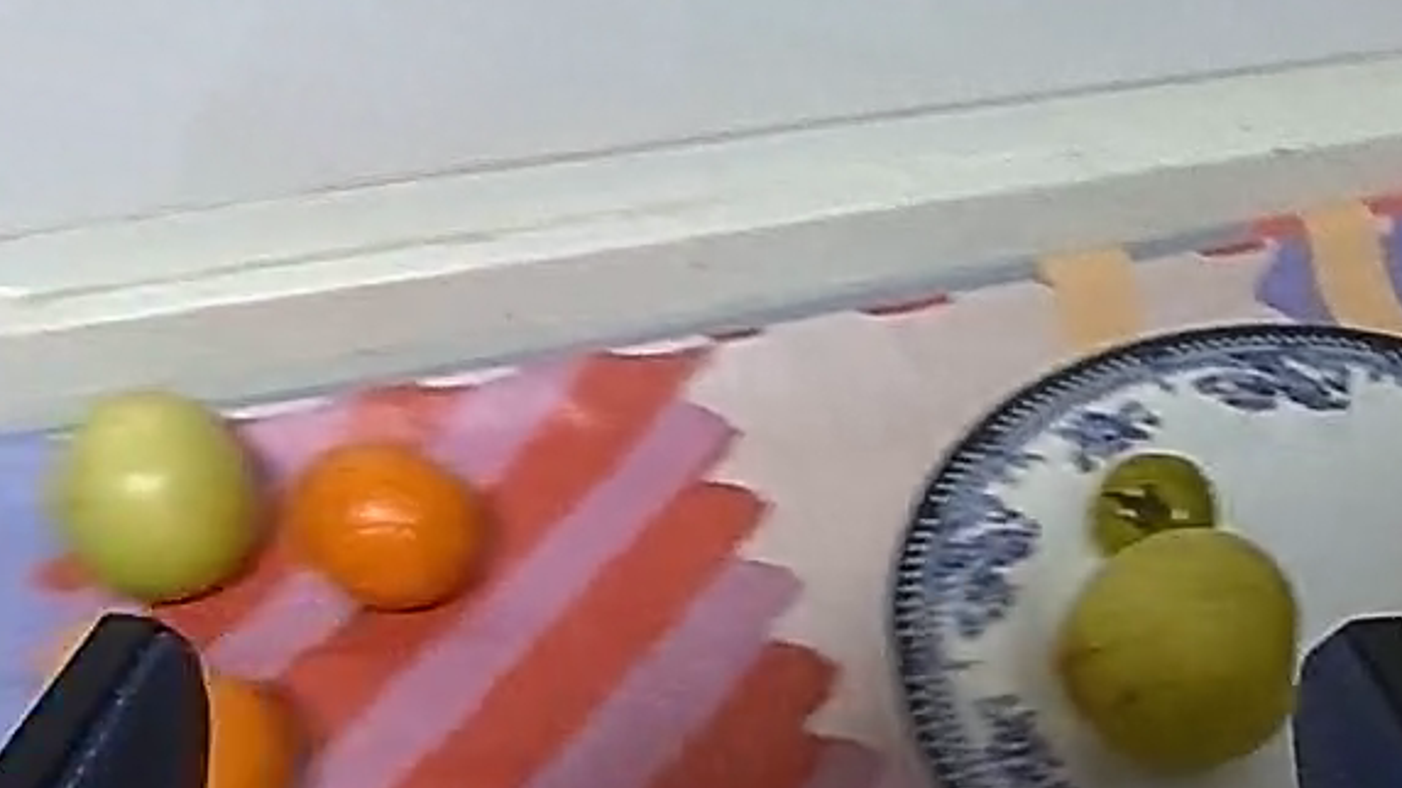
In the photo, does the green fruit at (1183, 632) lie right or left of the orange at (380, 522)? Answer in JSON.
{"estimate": "right"}

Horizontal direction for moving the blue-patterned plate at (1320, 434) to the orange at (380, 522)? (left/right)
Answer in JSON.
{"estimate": "left"}

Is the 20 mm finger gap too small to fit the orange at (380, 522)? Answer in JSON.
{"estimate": true}

